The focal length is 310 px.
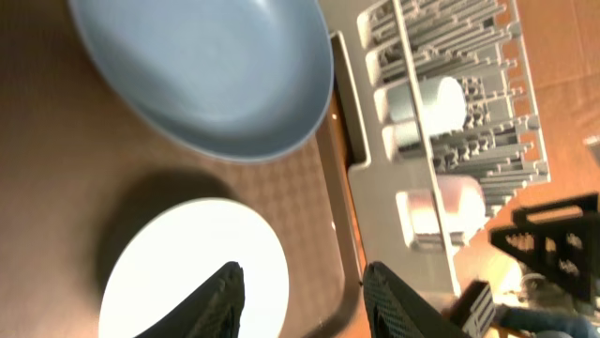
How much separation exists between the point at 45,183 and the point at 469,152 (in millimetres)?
608

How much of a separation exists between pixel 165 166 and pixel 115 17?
0.11 metres

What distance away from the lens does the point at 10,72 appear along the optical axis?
0.581 ft

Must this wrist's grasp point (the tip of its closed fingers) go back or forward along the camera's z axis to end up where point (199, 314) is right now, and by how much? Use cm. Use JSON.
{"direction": "back", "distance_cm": 3.4}

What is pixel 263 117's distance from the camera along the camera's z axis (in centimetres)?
27.8

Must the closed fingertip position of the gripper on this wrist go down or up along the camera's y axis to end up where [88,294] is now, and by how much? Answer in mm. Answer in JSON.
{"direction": "down", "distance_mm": 44}

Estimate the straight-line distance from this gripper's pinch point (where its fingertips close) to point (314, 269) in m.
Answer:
0.23

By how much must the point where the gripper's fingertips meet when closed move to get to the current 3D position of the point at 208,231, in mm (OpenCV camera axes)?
(-67, 11, 125)

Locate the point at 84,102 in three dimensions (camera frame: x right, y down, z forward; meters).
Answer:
(-0.144, -0.044, 0.199)

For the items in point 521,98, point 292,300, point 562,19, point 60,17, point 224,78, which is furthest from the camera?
point 562,19

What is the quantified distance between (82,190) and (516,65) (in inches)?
29.04

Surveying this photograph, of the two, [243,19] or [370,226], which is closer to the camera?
[243,19]

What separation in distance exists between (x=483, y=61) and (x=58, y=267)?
738 millimetres

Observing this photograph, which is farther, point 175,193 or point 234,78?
point 234,78

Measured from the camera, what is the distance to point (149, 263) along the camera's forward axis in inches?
7.81

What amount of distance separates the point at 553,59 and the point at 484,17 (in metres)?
0.26

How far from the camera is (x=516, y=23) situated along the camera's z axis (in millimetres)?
594

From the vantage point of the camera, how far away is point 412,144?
30.8 centimetres

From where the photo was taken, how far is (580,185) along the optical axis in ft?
2.35

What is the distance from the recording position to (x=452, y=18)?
48.8cm

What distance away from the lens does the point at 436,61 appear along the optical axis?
513 mm

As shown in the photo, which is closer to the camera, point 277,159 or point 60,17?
point 60,17

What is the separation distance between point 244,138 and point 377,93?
149 mm

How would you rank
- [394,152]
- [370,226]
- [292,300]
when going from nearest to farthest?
1. [292,300]
2. [394,152]
3. [370,226]

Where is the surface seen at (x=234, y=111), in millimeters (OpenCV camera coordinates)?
(-59, -51, 268)

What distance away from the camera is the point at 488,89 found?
0.63 meters

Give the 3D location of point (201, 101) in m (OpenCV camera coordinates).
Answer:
(-0.083, -0.056, 0.250)
